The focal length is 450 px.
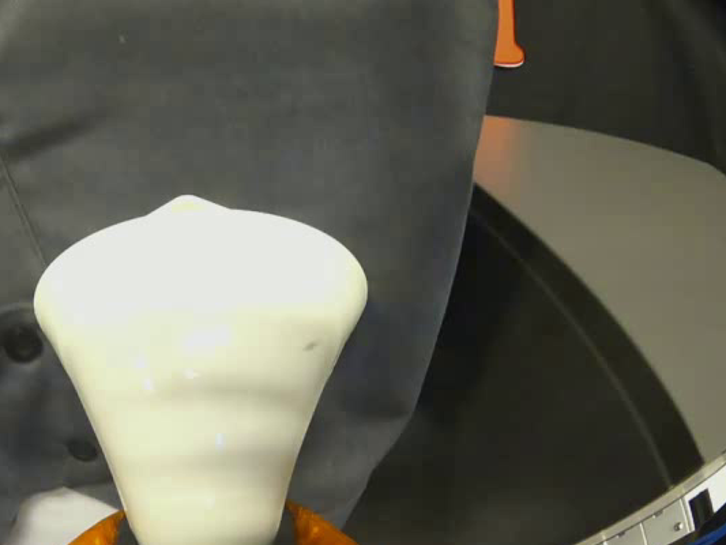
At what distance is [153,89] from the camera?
0.127m

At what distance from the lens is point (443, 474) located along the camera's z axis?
195mm

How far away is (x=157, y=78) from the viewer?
0.125 m

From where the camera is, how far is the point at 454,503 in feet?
0.612

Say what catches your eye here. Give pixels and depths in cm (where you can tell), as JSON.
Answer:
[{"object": "dark grey buttoned shirt", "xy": [166, 55], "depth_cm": 12.2}, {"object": "black booth wall", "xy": [629, 55]}, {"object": "grey floor panel", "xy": [657, 273]}, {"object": "cream-white garment steamer", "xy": [202, 368]}]

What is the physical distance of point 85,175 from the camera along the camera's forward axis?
0.126 metres

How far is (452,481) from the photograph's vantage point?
0.627 feet

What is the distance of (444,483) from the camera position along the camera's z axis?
0.194 metres
